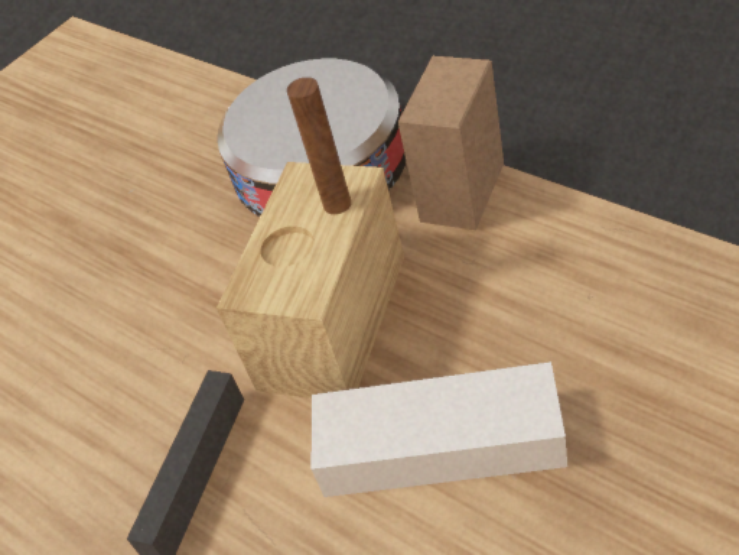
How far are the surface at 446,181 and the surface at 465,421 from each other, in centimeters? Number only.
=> 11.2
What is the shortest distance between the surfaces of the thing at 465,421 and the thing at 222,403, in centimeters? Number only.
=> 3.6
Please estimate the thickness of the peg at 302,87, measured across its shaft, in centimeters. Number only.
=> 1.1
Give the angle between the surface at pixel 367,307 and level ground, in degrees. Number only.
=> 90
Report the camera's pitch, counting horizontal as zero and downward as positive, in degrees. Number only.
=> 47
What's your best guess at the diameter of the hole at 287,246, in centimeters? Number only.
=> 2.0
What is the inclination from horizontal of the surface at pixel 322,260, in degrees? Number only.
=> 0
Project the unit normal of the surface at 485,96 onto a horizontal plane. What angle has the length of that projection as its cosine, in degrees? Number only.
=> 0
